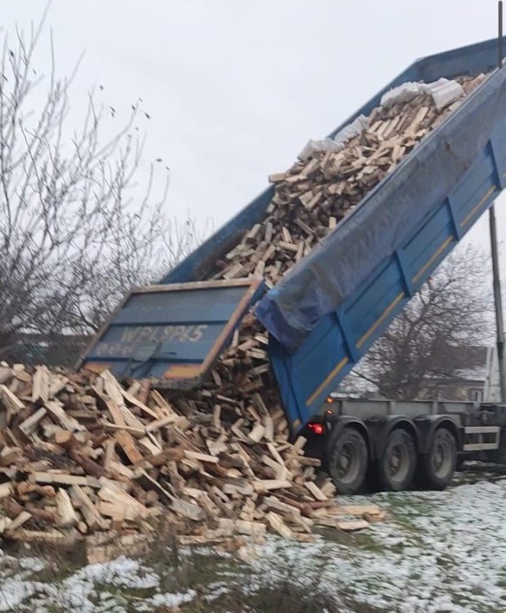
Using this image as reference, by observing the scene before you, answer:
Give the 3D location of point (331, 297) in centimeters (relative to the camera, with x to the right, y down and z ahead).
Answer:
(80, -9, 792)

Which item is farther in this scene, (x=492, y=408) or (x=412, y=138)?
(x=492, y=408)

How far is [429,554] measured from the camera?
6309 mm

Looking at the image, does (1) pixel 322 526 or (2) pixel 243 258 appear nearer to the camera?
(1) pixel 322 526

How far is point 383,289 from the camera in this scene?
8.92m

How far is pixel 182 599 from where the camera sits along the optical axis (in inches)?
178

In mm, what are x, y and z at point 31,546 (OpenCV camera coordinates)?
(-1517, 1638, 5320)

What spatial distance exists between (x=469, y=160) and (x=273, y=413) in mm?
3976

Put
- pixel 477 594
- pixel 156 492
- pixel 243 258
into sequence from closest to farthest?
pixel 477 594 → pixel 156 492 → pixel 243 258

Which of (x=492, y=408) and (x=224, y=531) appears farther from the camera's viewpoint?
(x=492, y=408)

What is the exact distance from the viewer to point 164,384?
25.1 feet

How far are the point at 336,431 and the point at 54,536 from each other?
418 centimetres

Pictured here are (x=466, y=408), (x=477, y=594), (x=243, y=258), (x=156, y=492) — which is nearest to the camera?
(x=477, y=594)

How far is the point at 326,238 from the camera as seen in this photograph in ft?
26.2

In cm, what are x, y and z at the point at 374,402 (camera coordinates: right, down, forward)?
(153, 122, 982)

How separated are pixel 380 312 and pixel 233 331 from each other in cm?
214

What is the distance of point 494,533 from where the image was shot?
7.36m

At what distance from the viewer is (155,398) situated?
7.52 metres

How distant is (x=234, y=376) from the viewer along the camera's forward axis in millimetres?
8023

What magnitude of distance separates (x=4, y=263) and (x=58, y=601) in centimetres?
660

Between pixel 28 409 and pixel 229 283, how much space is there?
2470mm

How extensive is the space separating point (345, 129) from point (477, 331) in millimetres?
20768

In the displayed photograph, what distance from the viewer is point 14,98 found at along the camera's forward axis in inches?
401
